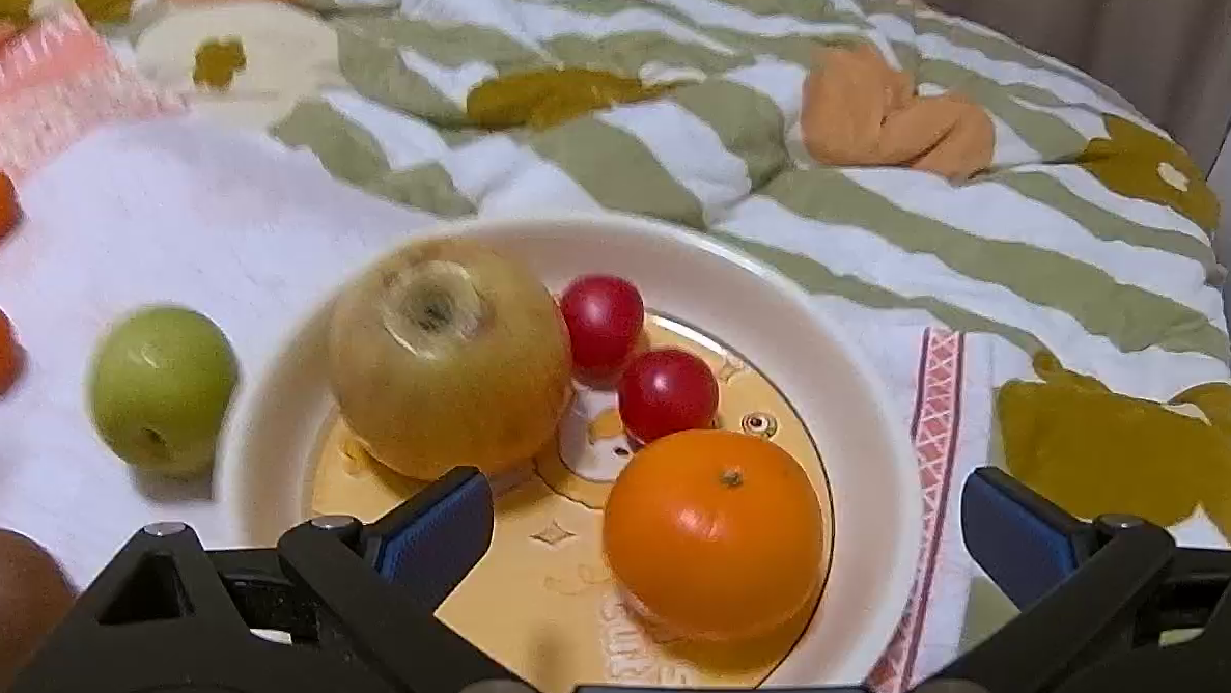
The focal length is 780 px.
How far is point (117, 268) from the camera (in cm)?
25.7
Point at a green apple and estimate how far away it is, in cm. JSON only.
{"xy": [162, 387], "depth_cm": 18.0}
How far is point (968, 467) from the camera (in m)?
0.259
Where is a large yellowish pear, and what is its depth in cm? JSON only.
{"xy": [449, 371], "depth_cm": 18.9}
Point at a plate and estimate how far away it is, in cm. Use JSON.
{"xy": [862, 382], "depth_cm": 24.3}
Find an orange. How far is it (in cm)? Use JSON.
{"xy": [717, 534], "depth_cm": 18.0}
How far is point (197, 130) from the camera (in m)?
0.361
